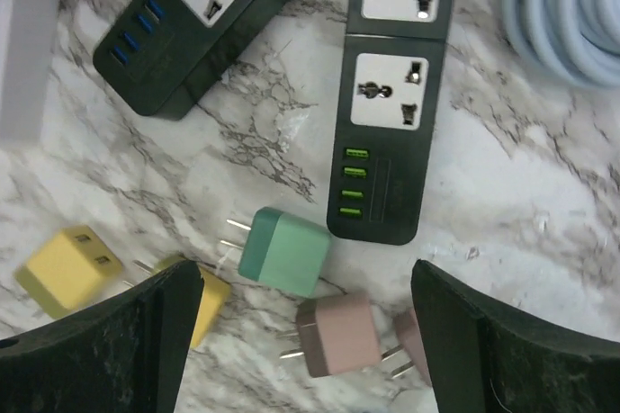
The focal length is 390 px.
Does a tool sliding straight from the green plug located at x=285, y=251 to the yellow plug located at x=70, y=269 move toward the image's left edge? Return JSON.
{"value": "yes"}
Measuring each object's horizontal distance from the right edge of the image, which is farther, the yellow plug located at x=70, y=269 or the green plug located at x=285, y=251? Return JSON.
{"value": "the yellow plug"}
